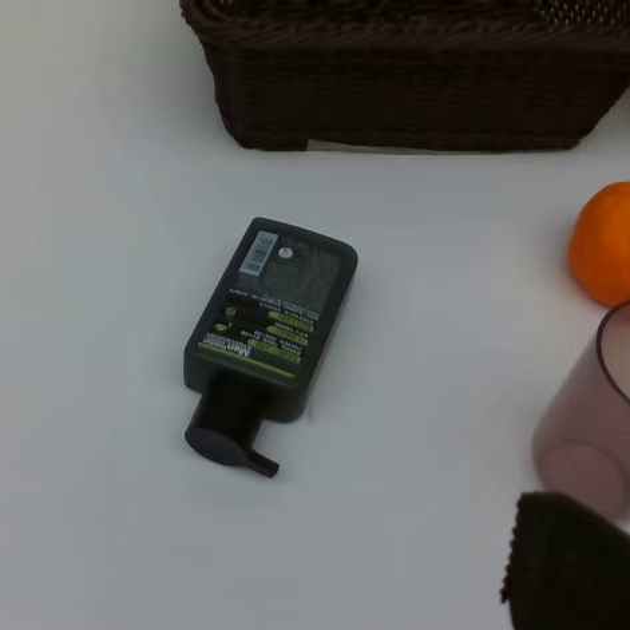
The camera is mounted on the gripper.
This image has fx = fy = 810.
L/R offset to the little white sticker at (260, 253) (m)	right by 0.02
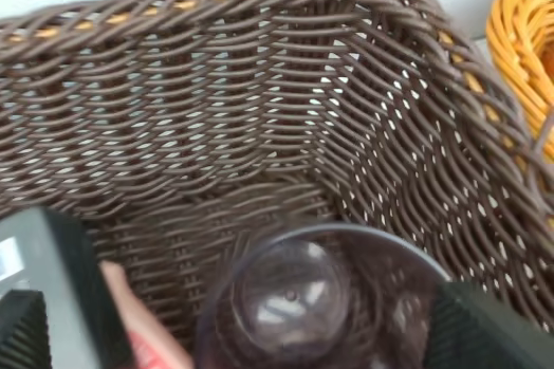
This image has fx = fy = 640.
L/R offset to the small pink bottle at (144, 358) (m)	left by 0.03
